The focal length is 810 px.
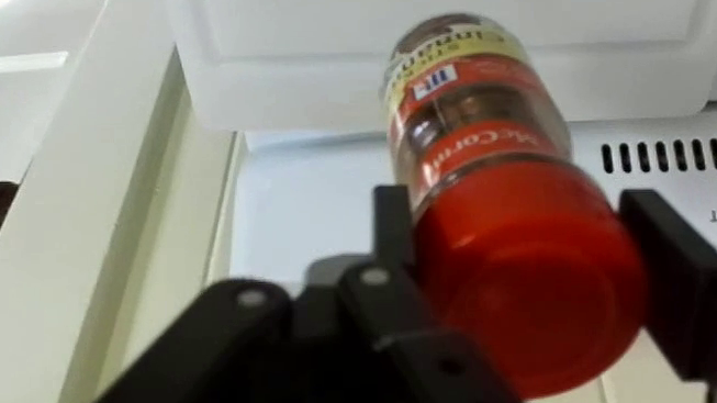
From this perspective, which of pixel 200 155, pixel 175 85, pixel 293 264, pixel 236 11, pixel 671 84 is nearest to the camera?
pixel 236 11

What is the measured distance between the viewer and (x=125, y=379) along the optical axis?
10.2 centimetres

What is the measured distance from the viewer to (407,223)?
0.480 ft

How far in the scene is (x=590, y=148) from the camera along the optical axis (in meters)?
0.488

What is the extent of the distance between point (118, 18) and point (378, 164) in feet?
1.289

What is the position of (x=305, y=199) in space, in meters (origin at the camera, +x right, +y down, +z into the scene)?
(-0.032, -0.002, 0.496)

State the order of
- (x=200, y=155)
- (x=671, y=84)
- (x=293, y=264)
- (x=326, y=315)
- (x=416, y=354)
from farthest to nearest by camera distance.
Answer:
(x=200, y=155) → (x=293, y=264) → (x=671, y=84) → (x=326, y=315) → (x=416, y=354)

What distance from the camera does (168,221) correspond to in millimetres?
608

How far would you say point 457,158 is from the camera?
163mm

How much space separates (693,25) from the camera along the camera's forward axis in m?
0.401

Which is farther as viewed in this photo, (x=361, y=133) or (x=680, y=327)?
(x=361, y=133)

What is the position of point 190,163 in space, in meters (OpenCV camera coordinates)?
(-0.135, -0.031, 0.646)

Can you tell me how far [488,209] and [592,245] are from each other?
19 millimetres

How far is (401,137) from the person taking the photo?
0.193m

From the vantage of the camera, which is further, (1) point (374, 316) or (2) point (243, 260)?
(2) point (243, 260)

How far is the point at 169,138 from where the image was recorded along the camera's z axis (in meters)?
0.670

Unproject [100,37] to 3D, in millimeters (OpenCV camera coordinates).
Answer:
(-241, -153, 748)

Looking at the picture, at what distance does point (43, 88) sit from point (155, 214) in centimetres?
41.0

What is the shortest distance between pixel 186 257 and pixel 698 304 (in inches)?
19.10

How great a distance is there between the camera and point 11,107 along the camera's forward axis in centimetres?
92.2

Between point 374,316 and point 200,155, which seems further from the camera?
point 200,155

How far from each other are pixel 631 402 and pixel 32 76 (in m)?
0.776

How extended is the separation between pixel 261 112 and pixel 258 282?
0.338m
